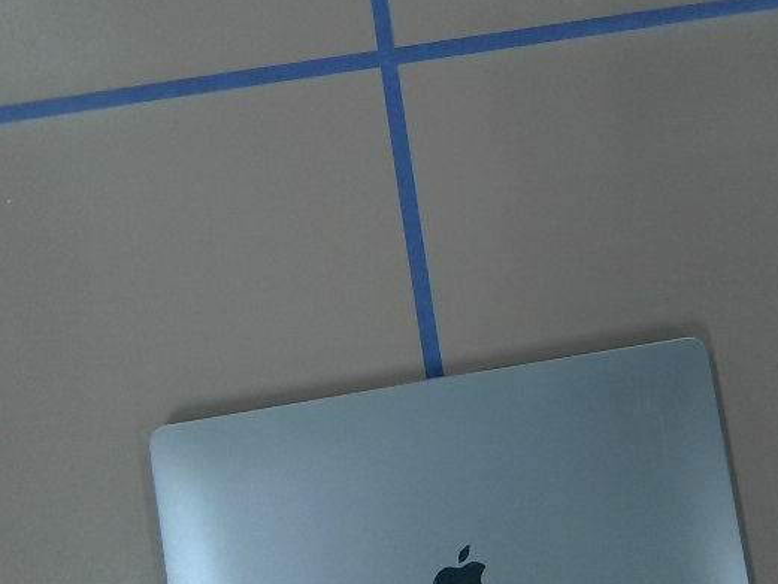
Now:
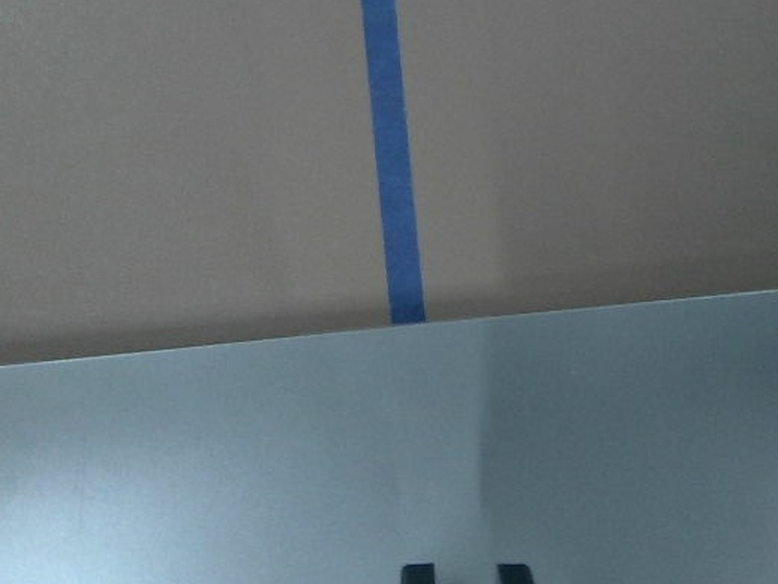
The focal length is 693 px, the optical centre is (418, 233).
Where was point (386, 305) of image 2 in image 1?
[422, 368]
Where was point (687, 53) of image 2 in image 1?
[571, 227]
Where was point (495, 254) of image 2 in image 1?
[477, 338]
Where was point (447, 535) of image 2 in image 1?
[461, 484]
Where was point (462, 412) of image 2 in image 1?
[465, 422]
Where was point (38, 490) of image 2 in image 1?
[252, 474]
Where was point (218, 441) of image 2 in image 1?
[342, 443]
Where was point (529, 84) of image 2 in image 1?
[490, 248]
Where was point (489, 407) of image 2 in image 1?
[478, 418]
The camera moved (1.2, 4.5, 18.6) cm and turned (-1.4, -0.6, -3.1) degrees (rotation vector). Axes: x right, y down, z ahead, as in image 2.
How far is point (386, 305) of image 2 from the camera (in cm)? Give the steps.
Match in image 1: (422, 368)
Lens distortion: small
Without the rotation = (422, 368) rotated by (1.4, 0.6, 3.1) degrees = (422, 351)
Disparity in y = 351 - 305 = 46 px
Pixels from centre = 351 - 233 = 118 px
Depth = (focal length · move down - pixels from centre · move ahead) / disparity = (693 · 4.5 - 118 · 18.6) / 46 = (3118.5 - 2194.8) / 46 = 923.7 / 46 = 20.1 cm
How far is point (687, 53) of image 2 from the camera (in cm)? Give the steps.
Match in image 1: (571, 227)
Lens distortion: small
Without the rotation = (571, 227) rotated by (1.4, 0.6, 3.1) degrees = (579, 219)
Disparity in y = 219 - 53 = 166 px
Pixels from centre = 219 - 233 = -14 px
Depth = (focal length · move down - pixels from centre · move ahead) / disparity = (693 · 4.5 - (-14) · 18.6) / 166 = (3118.5 - (-260.4)) / 166 = 3378.9 / 166 = 20.4 cm
